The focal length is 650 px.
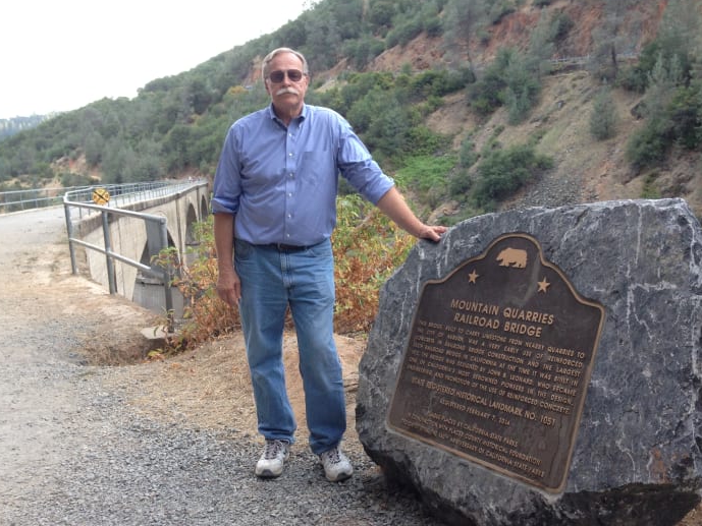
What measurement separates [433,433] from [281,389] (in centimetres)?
86

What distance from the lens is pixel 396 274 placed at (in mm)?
3096

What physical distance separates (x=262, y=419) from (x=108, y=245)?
550 centimetres

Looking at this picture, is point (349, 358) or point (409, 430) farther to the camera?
point (349, 358)

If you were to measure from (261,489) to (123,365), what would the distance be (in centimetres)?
292

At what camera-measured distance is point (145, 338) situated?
609cm

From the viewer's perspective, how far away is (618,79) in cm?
4241

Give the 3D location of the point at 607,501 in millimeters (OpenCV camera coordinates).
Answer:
(848, 787, 2122)

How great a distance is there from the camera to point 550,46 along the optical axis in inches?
1999

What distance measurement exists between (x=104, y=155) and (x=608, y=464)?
71389 millimetres

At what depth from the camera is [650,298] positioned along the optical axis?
218 cm

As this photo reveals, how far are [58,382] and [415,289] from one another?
3.25 meters

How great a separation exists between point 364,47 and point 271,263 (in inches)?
2903

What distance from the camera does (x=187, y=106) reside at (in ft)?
251

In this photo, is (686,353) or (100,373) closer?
(686,353)

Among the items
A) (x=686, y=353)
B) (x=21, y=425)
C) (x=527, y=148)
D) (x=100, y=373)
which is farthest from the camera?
(x=527, y=148)

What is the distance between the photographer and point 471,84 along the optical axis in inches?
2126

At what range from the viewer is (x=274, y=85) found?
291 centimetres

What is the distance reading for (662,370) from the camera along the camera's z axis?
2.10m

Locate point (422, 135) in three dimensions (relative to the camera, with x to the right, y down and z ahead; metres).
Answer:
(5.82, -10.39, 52.60)

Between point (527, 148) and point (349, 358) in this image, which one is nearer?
point (349, 358)

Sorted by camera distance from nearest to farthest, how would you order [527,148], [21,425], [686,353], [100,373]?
[686,353] → [21,425] → [100,373] → [527,148]

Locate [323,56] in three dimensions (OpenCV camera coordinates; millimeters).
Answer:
(-3354, -25266, 78951)
